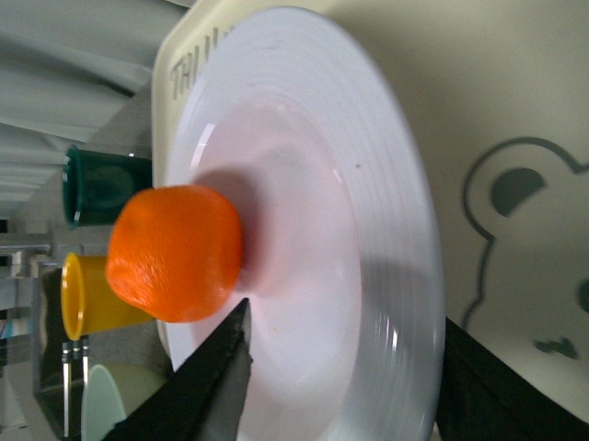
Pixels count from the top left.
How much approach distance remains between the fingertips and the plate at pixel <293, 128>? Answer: 0.091 meters in the pointing direction.
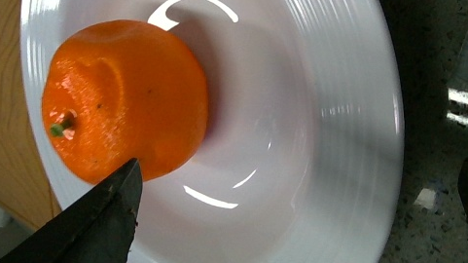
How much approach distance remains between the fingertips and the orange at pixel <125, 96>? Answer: 0.047 meters in the pointing direction.
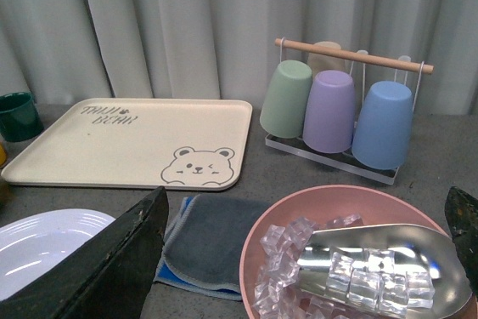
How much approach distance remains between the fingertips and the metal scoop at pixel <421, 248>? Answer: 0.128 meters in the pointing direction.
